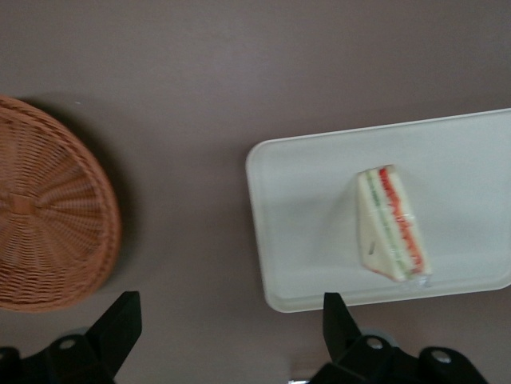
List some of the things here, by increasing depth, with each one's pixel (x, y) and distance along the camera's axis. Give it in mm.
wrapped sandwich: [391, 246], 338 mm
white plastic tray: [455, 172], 415 mm
brown wicker basket: [60, 220], 432 mm

